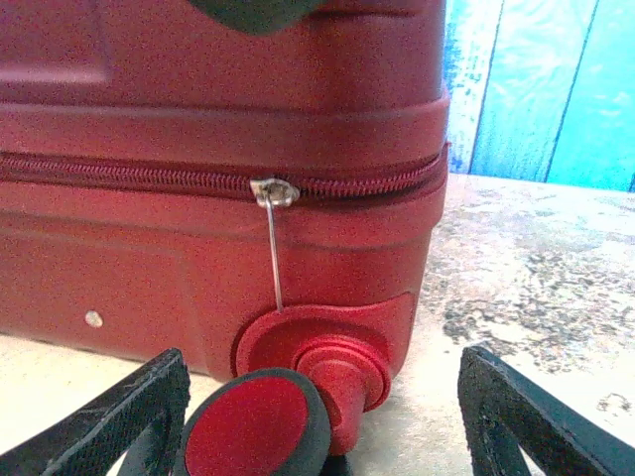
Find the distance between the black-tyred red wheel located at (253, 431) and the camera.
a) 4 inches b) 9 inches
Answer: a
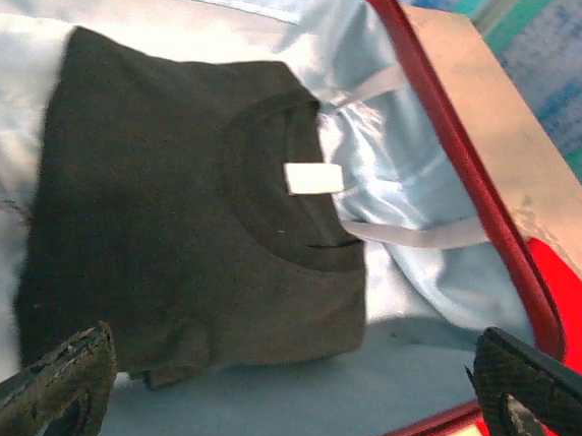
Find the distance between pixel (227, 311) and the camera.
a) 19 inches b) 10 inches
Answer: b
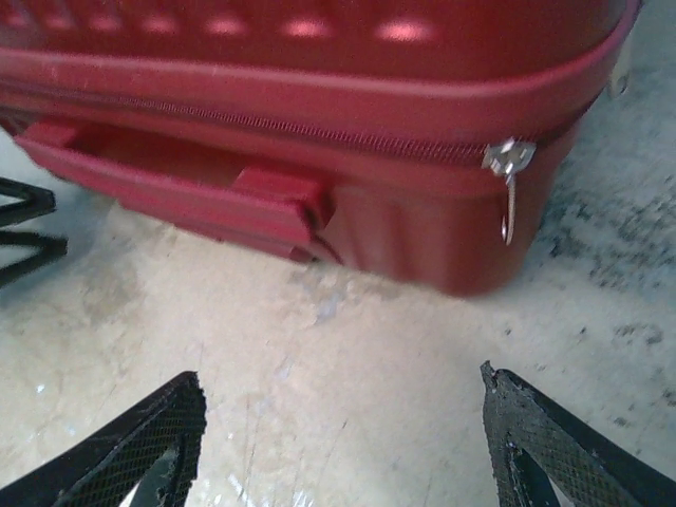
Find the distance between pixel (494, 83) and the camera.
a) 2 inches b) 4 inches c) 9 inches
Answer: b
